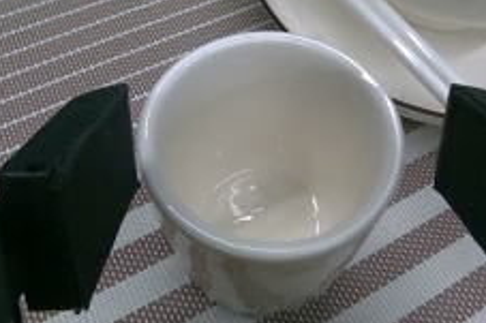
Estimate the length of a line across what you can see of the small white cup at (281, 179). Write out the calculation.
True span ~ 5.9 cm
Opposite edges: (157, 86), (363, 240)
Span in pixels = sqrt((363 - 157)**2 + (240 - 86)**2) = 257 px
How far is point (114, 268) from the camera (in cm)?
16.2
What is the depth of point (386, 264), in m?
0.165
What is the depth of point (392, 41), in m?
0.172
